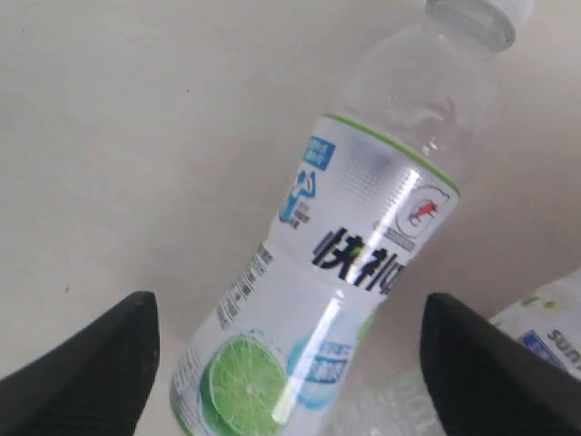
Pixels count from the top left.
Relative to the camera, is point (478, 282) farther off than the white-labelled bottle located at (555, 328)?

yep

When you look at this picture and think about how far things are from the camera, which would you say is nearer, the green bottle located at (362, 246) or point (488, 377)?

point (488, 377)

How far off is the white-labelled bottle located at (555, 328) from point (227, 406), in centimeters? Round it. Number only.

13

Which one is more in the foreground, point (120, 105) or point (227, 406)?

point (227, 406)

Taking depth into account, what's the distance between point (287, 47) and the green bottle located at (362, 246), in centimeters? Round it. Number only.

14

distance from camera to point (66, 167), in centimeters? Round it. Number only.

29

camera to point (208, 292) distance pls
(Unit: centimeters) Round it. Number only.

26

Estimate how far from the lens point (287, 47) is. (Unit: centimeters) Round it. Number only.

26

